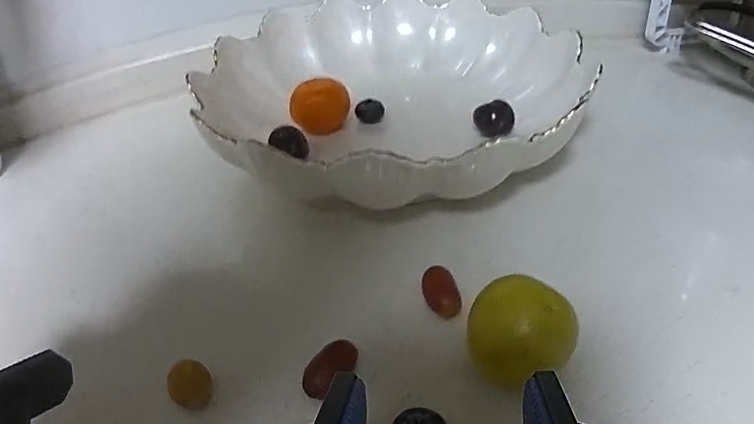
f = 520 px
<question>Which direction, right or left, gets the green fruit at (522, 330) over to the orange fruit at (320, 104)?</question>
<answer>left</answer>
<question>From where the camera sits, is the orange fruit at (320, 104) farther or closer than the yellow berry?</question>
<answer>farther</answer>
<question>Using the wrist camera's axes, express the position of the yellow berry at (188, 383) relative to the white scalloped bowl at (391, 182) as left/right, up/down and forward/back distances.</question>
<answer>8.8 cm left, 9.4 cm down and 5.2 cm back</answer>
<question>To get the orange fruit at (320, 104) onto the yellow berry, is the required image direction down or up?</question>
<answer>down</answer>
<question>Destination is the orange fruit at (320, 104). Moving the green fruit at (522, 330) there: closer to the camera or farther from the camera?</question>
<answer>farther</answer>
<question>Can you confirm whether the green fruit at (522, 330) is wider than 10 cm?</question>
<answer>no</answer>
